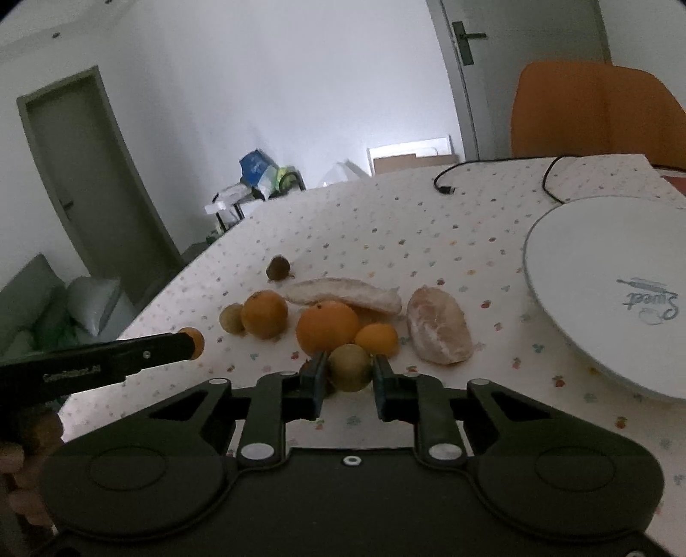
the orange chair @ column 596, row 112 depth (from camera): 0.442 m
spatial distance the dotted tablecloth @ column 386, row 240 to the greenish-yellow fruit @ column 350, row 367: 0.213 m
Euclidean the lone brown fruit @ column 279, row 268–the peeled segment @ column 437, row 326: 0.182 m
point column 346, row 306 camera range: 0.209 m
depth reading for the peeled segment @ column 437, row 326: 0.186 m
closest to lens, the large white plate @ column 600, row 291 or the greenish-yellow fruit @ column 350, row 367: The greenish-yellow fruit
